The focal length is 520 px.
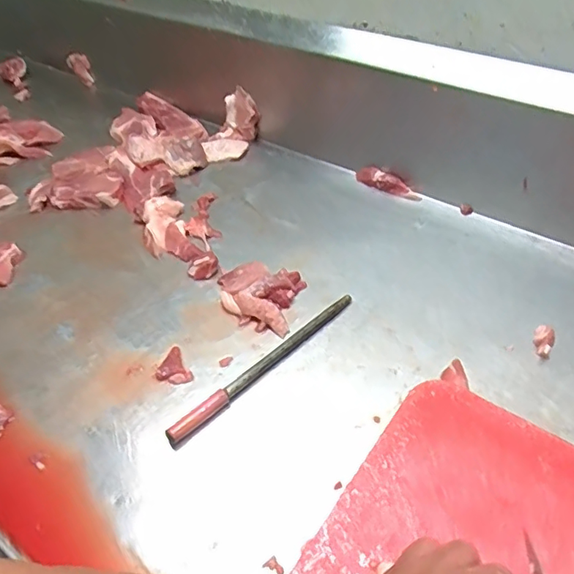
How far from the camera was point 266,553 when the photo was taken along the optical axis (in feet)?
1.481

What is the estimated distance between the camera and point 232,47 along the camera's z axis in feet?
2.979

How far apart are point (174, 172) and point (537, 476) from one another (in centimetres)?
67.7

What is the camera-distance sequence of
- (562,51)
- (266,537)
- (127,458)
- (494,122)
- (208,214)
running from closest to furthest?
(266,537) < (127,458) < (562,51) < (494,122) < (208,214)

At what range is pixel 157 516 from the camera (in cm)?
47.9

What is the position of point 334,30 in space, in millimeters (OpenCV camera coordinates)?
(67, -364, 741)

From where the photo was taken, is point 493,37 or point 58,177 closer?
point 493,37

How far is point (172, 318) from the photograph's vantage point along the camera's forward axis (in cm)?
65.4

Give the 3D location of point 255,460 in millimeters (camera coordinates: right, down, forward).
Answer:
(-31, 170, 513)

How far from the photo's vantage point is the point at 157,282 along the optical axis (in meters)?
0.698

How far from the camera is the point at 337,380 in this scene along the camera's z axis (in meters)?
0.573

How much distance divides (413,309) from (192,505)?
0.336 metres

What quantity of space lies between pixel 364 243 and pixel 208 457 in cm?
36.4

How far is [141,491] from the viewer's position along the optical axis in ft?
1.639

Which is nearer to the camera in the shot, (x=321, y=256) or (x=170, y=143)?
(x=321, y=256)

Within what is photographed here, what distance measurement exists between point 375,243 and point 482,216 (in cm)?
16.2

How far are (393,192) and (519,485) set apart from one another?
1.531ft

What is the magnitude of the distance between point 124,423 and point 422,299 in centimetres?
37.4

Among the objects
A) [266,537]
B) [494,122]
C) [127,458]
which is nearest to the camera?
[266,537]

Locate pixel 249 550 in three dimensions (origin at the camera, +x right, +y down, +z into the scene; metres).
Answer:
(-0.033, 0.229, 0.453)

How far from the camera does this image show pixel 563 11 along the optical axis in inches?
22.84

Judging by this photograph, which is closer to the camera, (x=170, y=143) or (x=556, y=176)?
(x=556, y=176)

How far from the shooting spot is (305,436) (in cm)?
52.6
